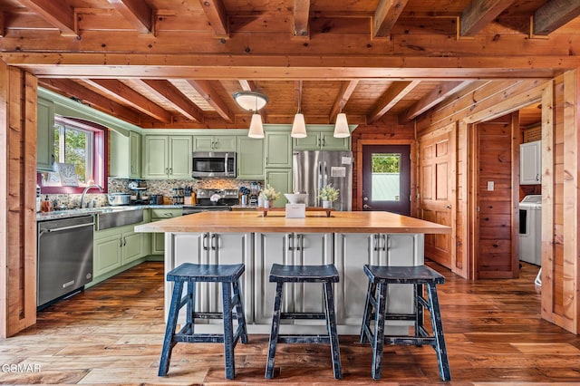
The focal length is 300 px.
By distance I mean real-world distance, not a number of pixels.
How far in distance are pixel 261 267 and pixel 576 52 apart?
3.03 metres

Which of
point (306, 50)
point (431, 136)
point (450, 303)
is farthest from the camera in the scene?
point (431, 136)

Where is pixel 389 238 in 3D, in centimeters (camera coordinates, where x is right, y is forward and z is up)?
(75, 226, -34)

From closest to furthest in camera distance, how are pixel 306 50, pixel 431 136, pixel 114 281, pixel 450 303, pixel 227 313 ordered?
pixel 227 313, pixel 306 50, pixel 450 303, pixel 114 281, pixel 431 136

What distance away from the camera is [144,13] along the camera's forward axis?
7.30ft

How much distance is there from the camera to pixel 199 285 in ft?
7.49

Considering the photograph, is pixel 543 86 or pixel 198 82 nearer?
pixel 543 86

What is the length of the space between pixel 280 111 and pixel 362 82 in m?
1.78

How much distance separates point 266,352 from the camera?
209 centimetres

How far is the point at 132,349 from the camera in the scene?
2.13 metres

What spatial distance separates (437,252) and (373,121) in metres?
2.41

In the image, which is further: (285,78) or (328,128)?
(328,128)

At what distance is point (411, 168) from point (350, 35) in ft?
11.7

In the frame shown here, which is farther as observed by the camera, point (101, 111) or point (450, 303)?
point (101, 111)

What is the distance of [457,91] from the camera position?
3.93 meters

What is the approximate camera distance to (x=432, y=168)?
4.81 m

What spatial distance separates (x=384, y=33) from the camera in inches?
90.6

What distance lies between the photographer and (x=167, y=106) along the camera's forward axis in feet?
15.7

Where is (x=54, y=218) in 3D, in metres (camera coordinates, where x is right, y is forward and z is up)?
(-2.22, 2.83, -0.24)

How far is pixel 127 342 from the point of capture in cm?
221

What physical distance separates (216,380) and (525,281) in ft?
12.7

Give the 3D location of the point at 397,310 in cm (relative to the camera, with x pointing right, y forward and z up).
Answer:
(81, 226, -88)

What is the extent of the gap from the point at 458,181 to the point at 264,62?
3.15 m
